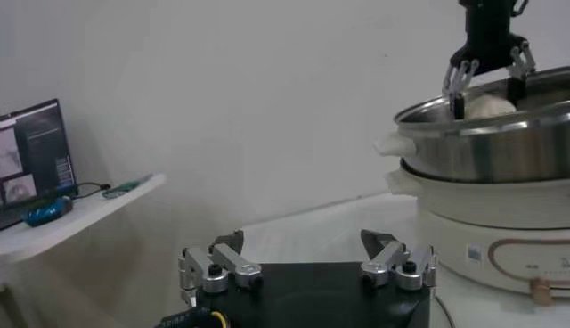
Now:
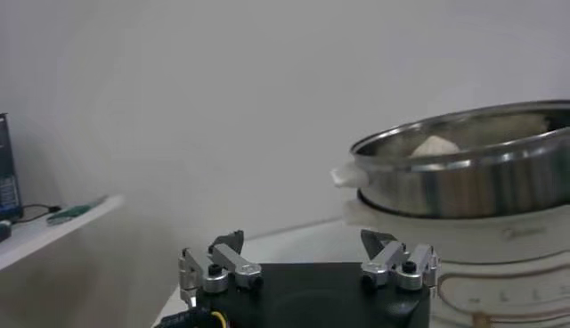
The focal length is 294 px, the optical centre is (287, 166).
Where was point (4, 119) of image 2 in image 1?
[56, 104]
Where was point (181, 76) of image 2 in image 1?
[216, 55]
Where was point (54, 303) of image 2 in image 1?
[107, 273]
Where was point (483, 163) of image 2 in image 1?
[543, 123]
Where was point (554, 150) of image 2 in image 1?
out of view
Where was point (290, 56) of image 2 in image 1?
[325, 30]
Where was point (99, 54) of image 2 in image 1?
[138, 37]
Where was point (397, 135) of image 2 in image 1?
[440, 106]
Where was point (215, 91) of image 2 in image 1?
[249, 69]
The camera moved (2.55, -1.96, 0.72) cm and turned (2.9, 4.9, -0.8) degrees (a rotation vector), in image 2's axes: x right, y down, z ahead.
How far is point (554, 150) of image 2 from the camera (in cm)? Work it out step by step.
Same point in image 1: out of view, so can't triangulate
Depth ≈ 27.1 cm
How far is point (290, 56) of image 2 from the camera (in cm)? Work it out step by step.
Same point in image 1: (325, 30)
Lens distortion: small
Without the rotation = (325, 30) rotated by (-2.9, -4.9, 0.8) degrees = (301, 49)
Disparity in x = 301 - 290 = 11 px
Pixels from centre = 301 - 287 = 14 px
Depth = (focal length · move right - pixels from centre · move ahead) / disparity = (294 · 2.55 - 14 · 0.72) / 11 = (749.7 - 10.08) / 11 = 739.62 / 11 = 67.2 cm
